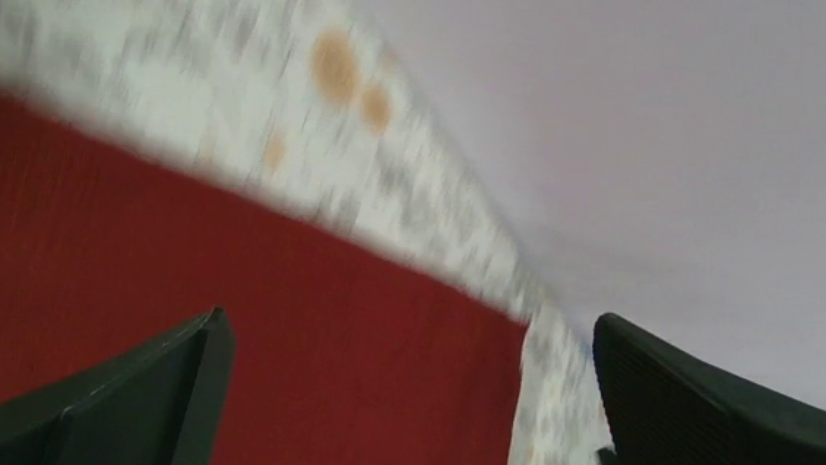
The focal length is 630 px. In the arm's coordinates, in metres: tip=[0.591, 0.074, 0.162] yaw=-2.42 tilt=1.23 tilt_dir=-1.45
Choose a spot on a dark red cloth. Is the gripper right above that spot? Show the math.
Dark red cloth: at (6, 249)
Going straight down, the gripper lands at: (76, 296)
Error right in the picture ≈ -0.024 m
Error up in the picture ≈ 0.017 m
Picture right, in the arm's axes = (cos(yaw), sin(yaw)) = (cos(-2.42), sin(-2.42)) = (-0.751, -0.661)
Picture up, in the arm's axes = (-sin(yaw), cos(yaw)) = (0.661, -0.751)
Move = error right · picture right + error up · picture up = -0.024 · (-0.751, -0.661) + 0.017 · (0.661, -0.751) = (0.029, 0.003) m
New position = tip + move = (0.591, 0.074) + (0.029, 0.003) = (0.620, 0.077) m
Length of the move = √(0.029² + 0.003²) = 0.029 m
Lined up (within 0.02 m)? 0.029 ≥ 0.02, so no
